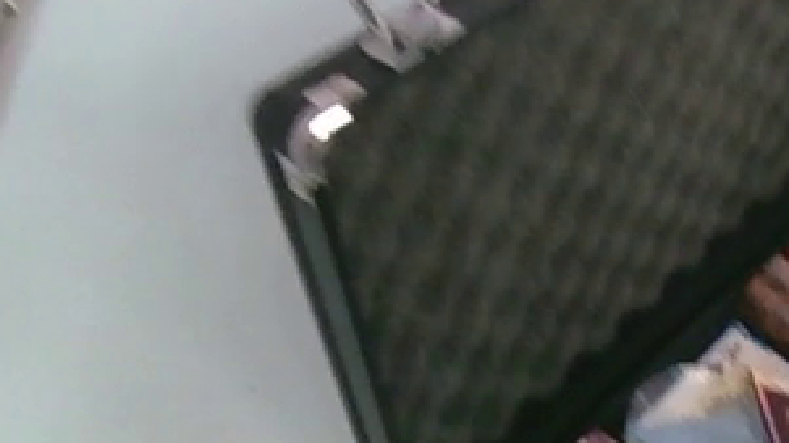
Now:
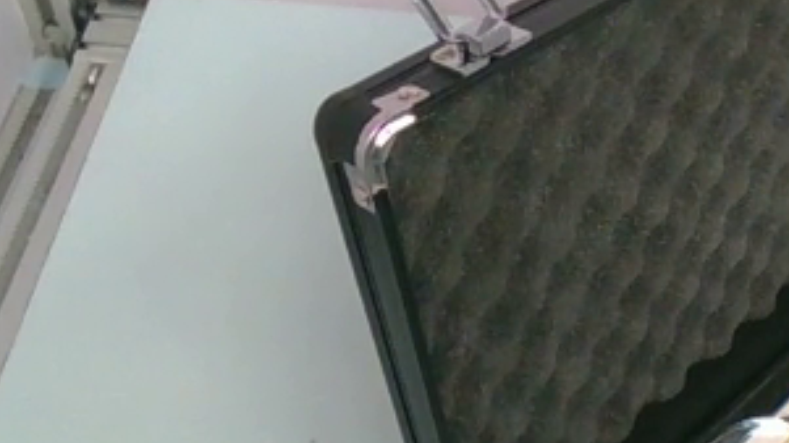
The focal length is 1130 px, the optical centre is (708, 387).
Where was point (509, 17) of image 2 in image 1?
[438, 3]
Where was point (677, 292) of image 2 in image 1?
[608, 249]
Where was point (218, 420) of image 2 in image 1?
[157, 364]
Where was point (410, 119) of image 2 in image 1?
[343, 113]
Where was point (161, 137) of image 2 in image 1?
[86, 68]
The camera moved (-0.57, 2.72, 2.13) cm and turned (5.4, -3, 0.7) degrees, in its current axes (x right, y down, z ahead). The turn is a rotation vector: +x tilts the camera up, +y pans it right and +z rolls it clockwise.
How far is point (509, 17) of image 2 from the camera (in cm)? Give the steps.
Same point in image 1: (438, 3)
Lens distortion: small
Corrected for the turn = (438, 3) rotated by (-5.4, 3, -0.7) degrees = (502, 125)
Parallax in y = 125 - 17 = 108 px
Pixels from centre = 125 - 387 = -262 px
Depth = (focal length * move down - pixels from centre * move ahead) / parallax = (1130 * 2.72 - (-262) * 2.13) / 108 = (3073.6 - (-558.06)) / 108 = 3631.66 / 108 = 33.6 cm
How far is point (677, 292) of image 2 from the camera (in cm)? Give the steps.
Same point in image 1: (608, 249)
Lens distortion: small
Corrected for the turn = (608, 249) rotated by (-5.4, 3, -0.7) degrees = (667, 357)
Parallax in y = 357 - 292 = 65 px
Pixels from centre = 357 - 387 = -30 px
Depth = (focal length * move down - pixels from centre * move ahead) / parallax = (1130 * 2.72 - (-30) * 2.13) / 65 = (3073.6 - (-63.9)) / 65 = 3137.5 / 65 = 48.3 cm
